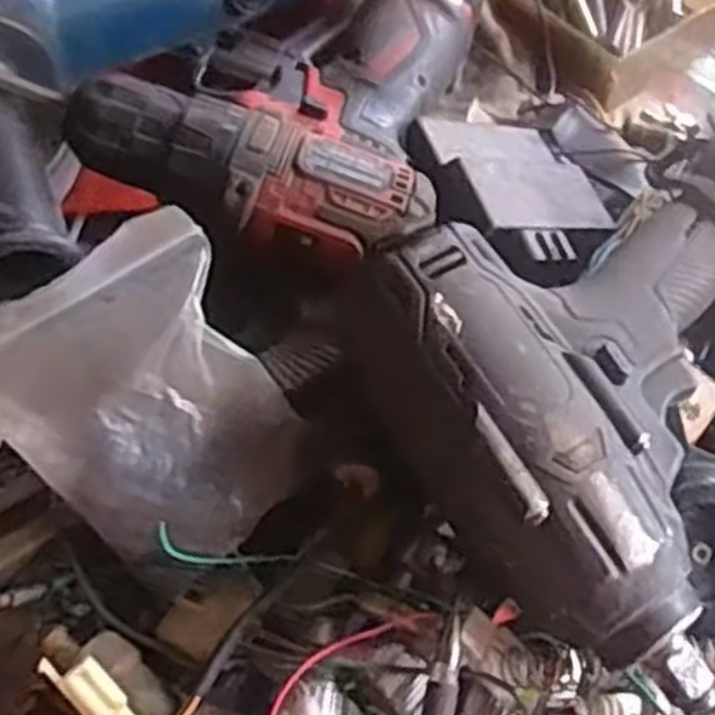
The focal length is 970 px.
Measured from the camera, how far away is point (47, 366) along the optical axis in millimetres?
346

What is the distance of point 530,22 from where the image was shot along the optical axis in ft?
1.677

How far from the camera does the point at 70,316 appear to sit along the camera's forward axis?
341mm

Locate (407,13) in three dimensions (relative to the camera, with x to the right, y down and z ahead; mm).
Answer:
(23, -157, 435)

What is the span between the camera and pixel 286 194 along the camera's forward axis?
371 mm

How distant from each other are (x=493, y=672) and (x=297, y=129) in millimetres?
213

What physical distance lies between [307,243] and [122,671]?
16.4cm

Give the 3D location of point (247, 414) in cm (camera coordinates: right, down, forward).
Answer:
(-3.8, 1.9, 34.4)

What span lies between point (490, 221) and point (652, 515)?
0.445ft

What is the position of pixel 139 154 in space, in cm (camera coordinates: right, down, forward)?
(-8.1, -7.6, 36.8)

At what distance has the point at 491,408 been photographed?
1.004 feet

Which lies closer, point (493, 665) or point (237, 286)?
point (493, 665)

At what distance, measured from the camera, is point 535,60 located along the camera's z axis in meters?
0.507

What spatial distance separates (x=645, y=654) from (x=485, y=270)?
13.3 centimetres

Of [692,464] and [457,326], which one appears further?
[692,464]

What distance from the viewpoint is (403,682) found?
0.328 m

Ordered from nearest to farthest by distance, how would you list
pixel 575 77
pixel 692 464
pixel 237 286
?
pixel 692 464 < pixel 237 286 < pixel 575 77

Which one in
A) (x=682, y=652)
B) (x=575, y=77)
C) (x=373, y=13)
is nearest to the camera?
(x=682, y=652)

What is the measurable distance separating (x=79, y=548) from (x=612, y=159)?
0.951 feet

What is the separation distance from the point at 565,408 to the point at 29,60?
0.267 meters

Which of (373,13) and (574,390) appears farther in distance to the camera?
(373,13)

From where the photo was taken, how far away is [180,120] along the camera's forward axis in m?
0.369

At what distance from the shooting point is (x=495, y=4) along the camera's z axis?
20.51 inches
